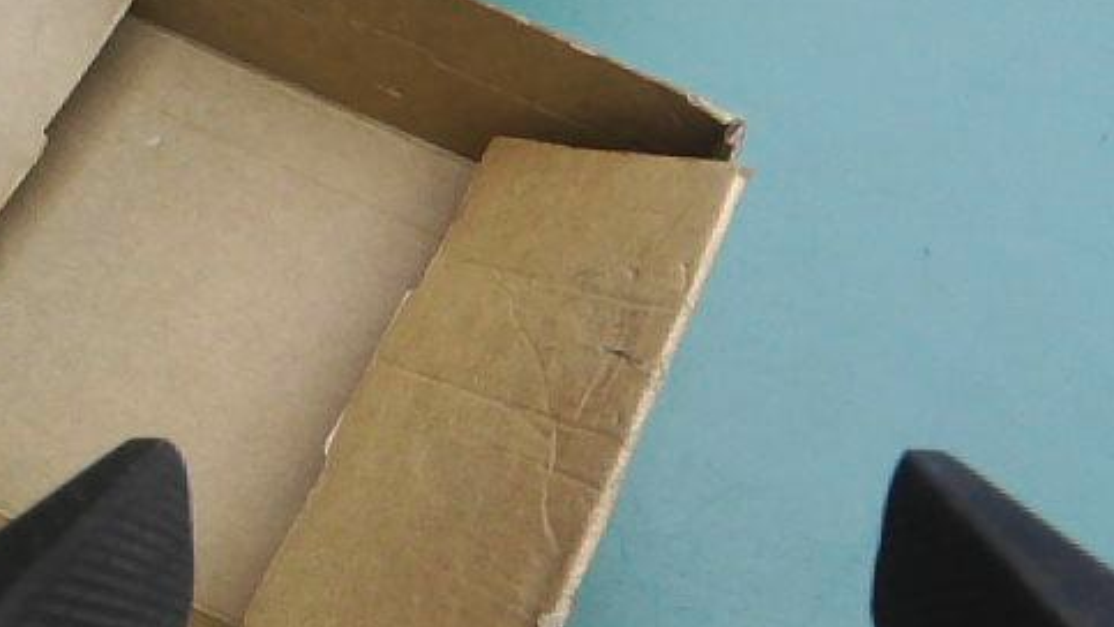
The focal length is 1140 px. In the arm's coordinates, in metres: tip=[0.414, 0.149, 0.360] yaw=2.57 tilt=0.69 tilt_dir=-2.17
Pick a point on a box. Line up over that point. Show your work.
Box: pixel (153, 162)
Going straight down, the gripper lands at: (507, 574)
Offset right in the picture ~ -0.129 m
Offset up in the picture ~ 0.144 m
Picture right, in the arm's axes = (cos(yaw), sin(yaw)) = (cos(2.57), sin(2.57)) = (-0.841, 0.541)
Picture up, in the arm's axes = (-sin(yaw), cos(yaw)) = (-0.541, -0.841)
Move = offset right * picture right + offset up * picture up = -0.129 * (-0.841, 0.541) + 0.144 * (-0.541, -0.841) = (0.031, -0.191) m
Target = tip + move = (0.414, 0.149) + (0.031, -0.191) = (0.445, -0.042) m
Distance to move = sqrt(0.031**2 + (-0.191)**2) = 0.193 m
Already lined up (within 0.02 m)? 0.193 >= 0.02, so no
